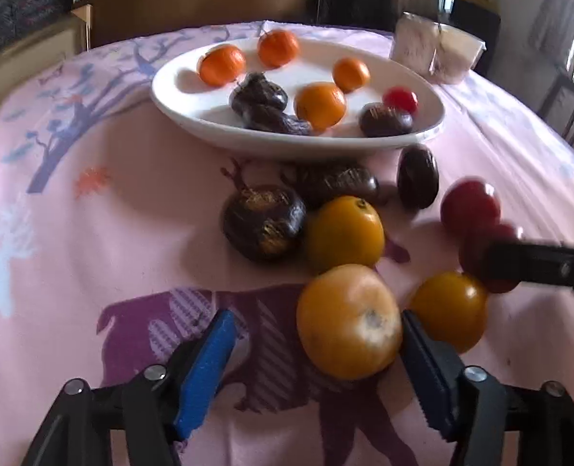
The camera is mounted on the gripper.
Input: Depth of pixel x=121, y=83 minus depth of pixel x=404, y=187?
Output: 0.115m.
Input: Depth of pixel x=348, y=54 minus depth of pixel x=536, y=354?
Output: 0.193m.
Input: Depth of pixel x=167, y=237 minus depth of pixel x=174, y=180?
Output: -0.027m.
